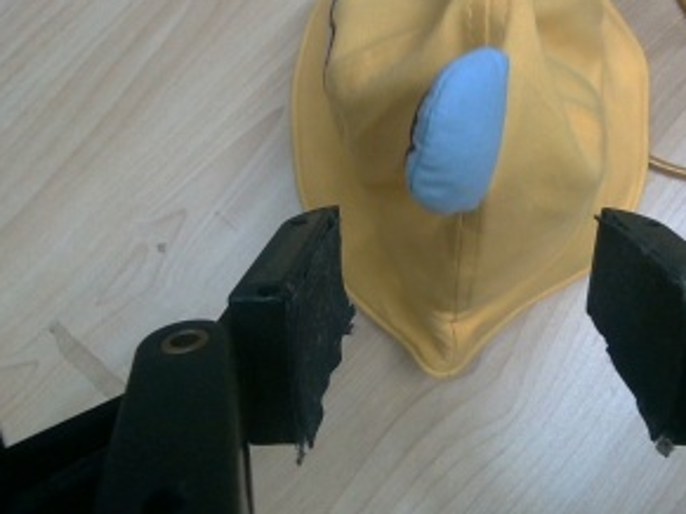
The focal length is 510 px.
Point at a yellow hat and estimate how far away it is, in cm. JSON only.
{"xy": [449, 272], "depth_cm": 17.9}
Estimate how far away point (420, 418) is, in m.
0.241
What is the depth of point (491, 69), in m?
0.124
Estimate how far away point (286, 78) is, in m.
0.271
